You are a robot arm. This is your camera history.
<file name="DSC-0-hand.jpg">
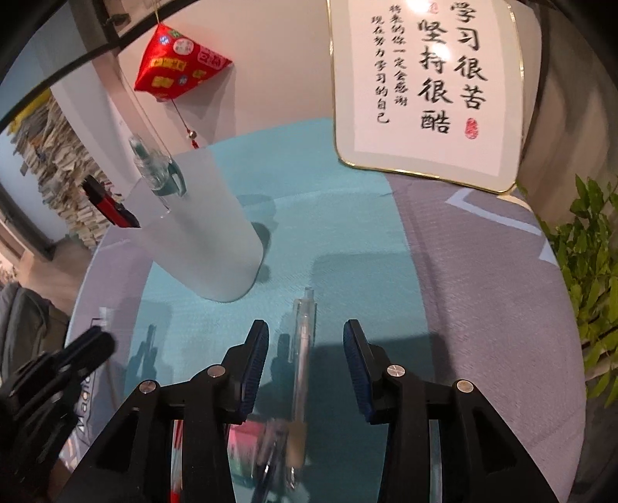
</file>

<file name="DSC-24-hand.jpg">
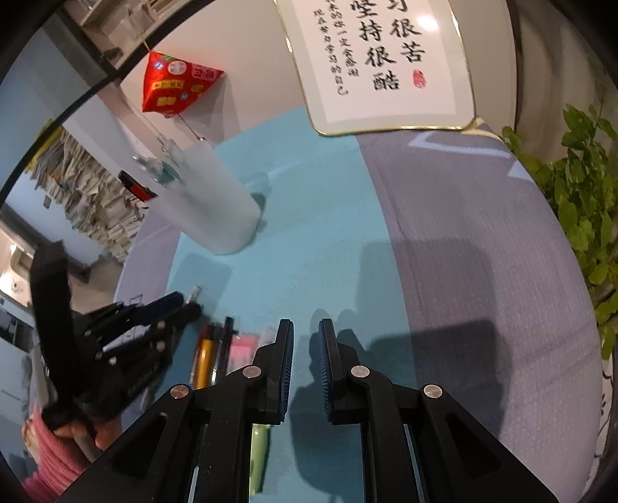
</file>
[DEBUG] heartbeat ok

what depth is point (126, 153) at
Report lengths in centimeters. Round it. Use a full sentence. Point (126, 153) has a depth from the camera of 52 centimeters.
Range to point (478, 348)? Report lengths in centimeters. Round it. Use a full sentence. The distance between the lens and point (478, 348) is 10 centimeters.
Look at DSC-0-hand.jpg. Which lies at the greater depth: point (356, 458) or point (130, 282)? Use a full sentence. For point (356, 458) versus point (130, 282), the deeper object is point (130, 282).
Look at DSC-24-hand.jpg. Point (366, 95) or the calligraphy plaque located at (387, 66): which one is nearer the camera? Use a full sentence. Between point (366, 95) and the calligraphy plaque located at (387, 66), the one closer to the camera is the calligraphy plaque located at (387, 66).
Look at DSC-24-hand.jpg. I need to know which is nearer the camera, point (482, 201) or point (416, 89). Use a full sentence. Of point (482, 201) and point (416, 89), the camera is closer to point (482, 201).
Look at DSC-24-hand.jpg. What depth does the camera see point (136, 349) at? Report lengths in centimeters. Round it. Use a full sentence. Relative to the camera, point (136, 349) sits at a depth of 13 centimeters.
